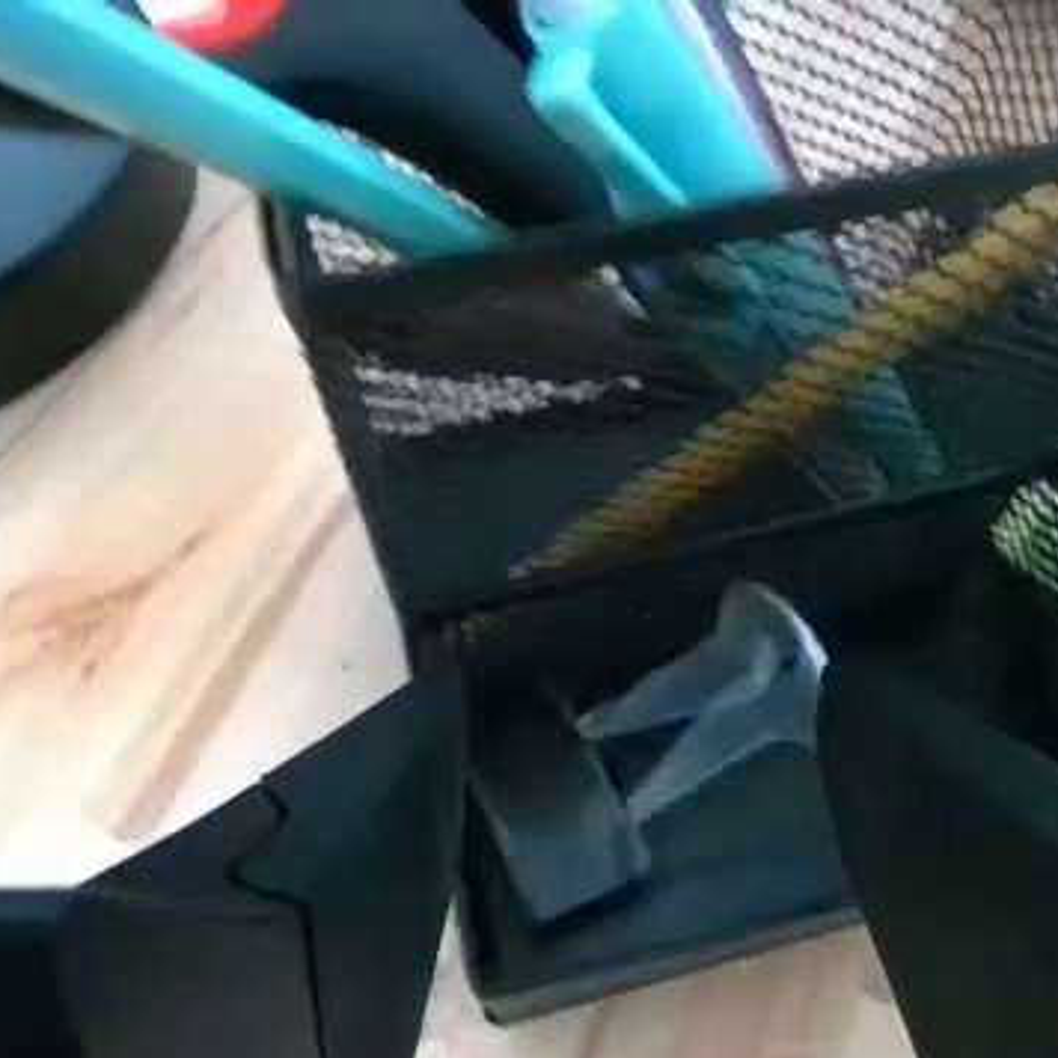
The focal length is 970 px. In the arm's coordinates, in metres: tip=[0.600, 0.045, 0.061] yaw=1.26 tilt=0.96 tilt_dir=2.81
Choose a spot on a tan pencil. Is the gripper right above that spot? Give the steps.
Tan pencil: at (946, 313)
Going straight down, the gripper lands at: (624, 831)
Error right in the image ≈ 0.034 m
Error up in the image ≈ 0.036 m
Image right, in the arm's axes = (cos(yaw), sin(yaw)) = (cos(1.26), sin(1.26)) = (0.306, 0.952)
Image up, in the arm's axes = (-sin(yaw), cos(yaw)) = (-0.952, 0.306)
Move = error right × image right + error up × image up = 0.034 × (0.306, 0.952) + 0.036 × (-0.952, 0.306) = (-0.024, 0.043) m
New position = tip + move = (0.600, 0.045) + (-0.024, 0.043) = (0.576, 0.088) m
Distance to move = √((-0.024)² + 0.043²) = 0.049 m
Lined up (within 0.02 m)? 0.049 ≥ 0.02, so no
